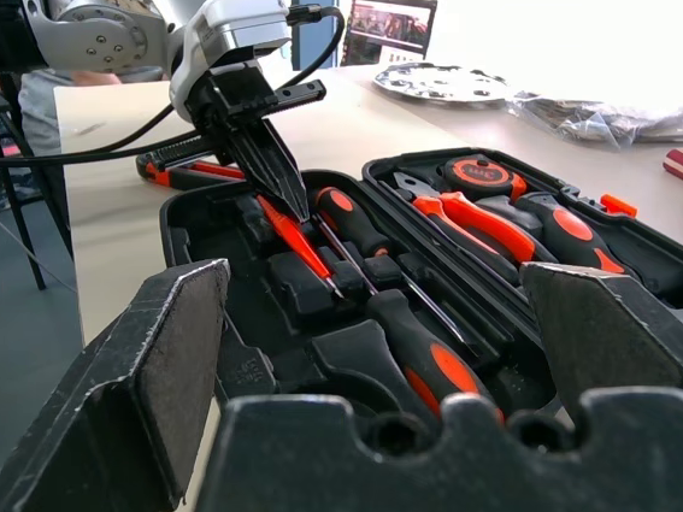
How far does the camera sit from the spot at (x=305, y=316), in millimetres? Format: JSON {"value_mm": 243}
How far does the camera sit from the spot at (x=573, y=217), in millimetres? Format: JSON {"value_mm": 322}
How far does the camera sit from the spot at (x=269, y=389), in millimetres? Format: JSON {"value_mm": 199}
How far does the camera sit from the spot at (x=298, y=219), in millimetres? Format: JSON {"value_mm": 304}
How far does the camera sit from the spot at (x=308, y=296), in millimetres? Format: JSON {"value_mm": 248}
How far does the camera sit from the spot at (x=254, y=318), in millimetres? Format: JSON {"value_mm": 257}
